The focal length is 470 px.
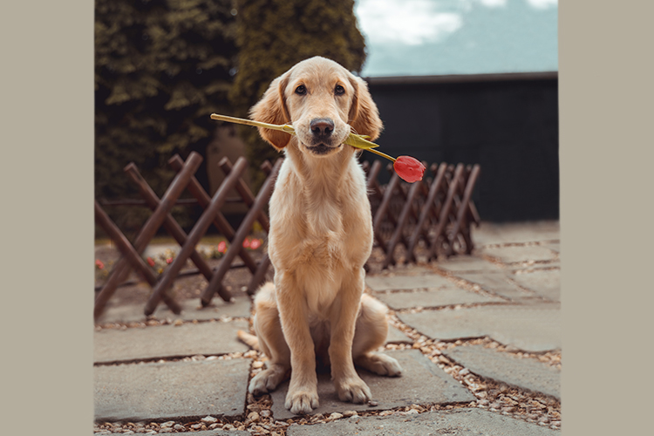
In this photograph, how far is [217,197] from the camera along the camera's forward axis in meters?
4.25

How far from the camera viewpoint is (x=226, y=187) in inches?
170

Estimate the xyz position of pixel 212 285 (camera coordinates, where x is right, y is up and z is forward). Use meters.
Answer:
(-1.03, -0.61, 4.24)

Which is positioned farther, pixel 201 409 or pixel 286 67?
pixel 286 67

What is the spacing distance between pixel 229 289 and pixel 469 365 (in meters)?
3.01

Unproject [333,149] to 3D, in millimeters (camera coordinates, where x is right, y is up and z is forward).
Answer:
(26, 273, 1873)

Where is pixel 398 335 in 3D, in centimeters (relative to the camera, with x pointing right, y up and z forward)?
(49, -80, 322)

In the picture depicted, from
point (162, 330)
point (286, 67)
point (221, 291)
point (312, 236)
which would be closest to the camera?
point (312, 236)

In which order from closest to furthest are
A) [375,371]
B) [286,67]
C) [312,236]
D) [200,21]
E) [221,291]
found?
[312,236]
[375,371]
[221,291]
[286,67]
[200,21]

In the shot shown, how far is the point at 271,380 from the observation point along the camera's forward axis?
2371 millimetres

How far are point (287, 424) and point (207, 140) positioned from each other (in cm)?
895

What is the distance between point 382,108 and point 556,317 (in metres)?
6.67

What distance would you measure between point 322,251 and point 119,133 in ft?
29.5

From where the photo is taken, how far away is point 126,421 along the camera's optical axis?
212 centimetres

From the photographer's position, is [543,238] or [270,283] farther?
[543,238]

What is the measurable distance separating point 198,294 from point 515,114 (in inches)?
318

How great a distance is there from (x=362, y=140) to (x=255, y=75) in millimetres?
6326

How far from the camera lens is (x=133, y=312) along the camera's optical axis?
419 centimetres

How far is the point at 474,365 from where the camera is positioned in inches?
104

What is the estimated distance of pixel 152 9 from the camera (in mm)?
9867

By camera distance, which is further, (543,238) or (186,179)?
(543,238)

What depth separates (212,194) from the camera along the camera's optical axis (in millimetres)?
10641

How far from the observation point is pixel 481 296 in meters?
4.35
